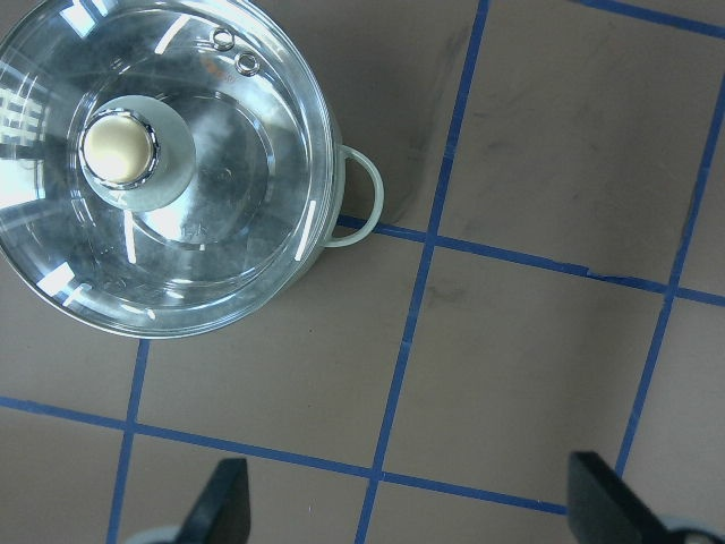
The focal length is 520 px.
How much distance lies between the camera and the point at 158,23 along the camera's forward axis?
1.200 ft

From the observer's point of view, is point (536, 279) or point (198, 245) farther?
point (536, 279)

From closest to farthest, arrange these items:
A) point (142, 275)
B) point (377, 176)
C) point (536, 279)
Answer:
point (377, 176)
point (142, 275)
point (536, 279)

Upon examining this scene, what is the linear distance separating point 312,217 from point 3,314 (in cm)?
34.3

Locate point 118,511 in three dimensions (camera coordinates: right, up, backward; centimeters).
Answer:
(-25.1, -24.3, -52.0)

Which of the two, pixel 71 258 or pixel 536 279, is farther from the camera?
pixel 536 279

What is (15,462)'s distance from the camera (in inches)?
20.17

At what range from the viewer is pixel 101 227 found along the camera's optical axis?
39.9cm

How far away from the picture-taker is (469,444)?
517 mm

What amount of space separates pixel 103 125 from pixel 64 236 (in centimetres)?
13.3

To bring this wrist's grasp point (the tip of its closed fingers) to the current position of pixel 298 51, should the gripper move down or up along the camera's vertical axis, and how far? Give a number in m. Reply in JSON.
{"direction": "up", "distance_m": 0.201}

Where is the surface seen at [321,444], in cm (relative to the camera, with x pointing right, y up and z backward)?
(-4.7, -17.3, -51.4)

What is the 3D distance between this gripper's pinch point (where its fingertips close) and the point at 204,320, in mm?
241

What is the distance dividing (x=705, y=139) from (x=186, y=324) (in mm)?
482

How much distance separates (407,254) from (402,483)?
9.01 inches

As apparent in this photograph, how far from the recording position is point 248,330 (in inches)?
19.65

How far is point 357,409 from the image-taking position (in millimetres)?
510

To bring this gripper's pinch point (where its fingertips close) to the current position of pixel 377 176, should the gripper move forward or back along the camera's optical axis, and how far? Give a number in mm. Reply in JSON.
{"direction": "forward", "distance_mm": 213}

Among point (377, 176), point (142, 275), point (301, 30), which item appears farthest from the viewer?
point (301, 30)

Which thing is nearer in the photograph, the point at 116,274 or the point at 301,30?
the point at 116,274

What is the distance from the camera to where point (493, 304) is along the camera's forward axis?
1.640 ft

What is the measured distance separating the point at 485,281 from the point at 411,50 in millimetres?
222

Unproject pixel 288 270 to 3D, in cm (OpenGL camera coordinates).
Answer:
(-5.5, -0.1, -35.7)

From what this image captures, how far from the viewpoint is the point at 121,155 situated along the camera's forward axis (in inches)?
11.23

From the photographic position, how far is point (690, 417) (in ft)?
1.697

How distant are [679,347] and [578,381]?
103mm

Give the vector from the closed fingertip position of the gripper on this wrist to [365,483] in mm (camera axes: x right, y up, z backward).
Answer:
(-15, -154, -360)
